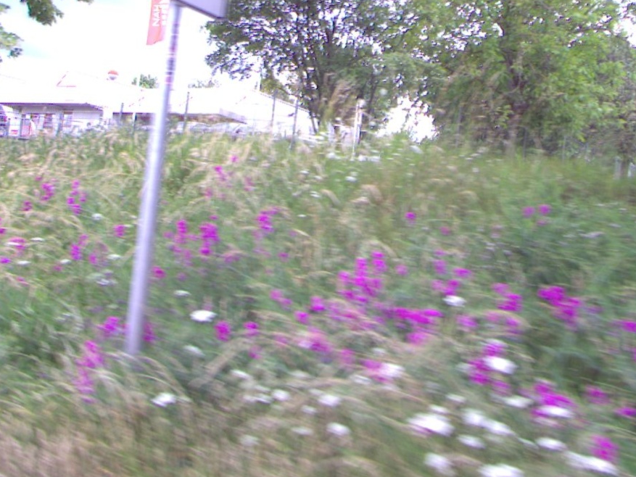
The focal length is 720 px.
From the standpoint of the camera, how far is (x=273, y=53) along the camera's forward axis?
14.3m

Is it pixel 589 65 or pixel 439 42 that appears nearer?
pixel 439 42

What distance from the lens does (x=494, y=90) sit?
1863 centimetres

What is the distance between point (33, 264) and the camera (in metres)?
5.38

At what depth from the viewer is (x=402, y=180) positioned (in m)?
7.04

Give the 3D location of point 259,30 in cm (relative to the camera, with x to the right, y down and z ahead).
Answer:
(-125, -424, 1491)

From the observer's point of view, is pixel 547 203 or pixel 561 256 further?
pixel 547 203

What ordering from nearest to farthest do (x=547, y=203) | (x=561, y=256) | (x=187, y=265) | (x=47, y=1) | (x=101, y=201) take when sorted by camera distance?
1. (x=187, y=265)
2. (x=561, y=256)
3. (x=101, y=201)
4. (x=547, y=203)
5. (x=47, y=1)

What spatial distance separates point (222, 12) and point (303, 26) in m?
10.4

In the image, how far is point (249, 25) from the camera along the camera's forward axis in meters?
13.5

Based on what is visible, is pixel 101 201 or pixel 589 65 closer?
pixel 101 201

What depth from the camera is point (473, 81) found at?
728 inches

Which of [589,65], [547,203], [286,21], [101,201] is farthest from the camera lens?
[589,65]

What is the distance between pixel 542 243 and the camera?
15.7 ft

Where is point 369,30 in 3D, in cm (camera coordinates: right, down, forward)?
(96, -376, 1324)

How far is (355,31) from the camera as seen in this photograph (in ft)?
44.0

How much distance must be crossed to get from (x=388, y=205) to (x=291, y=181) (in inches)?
47.2

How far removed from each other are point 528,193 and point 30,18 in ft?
38.0

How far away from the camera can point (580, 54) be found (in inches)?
659

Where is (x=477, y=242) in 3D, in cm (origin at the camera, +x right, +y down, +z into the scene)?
(121, 3, 542)

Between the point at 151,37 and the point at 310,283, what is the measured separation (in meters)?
26.4

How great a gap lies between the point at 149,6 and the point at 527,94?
16.8 metres

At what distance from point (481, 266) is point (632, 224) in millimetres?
1075
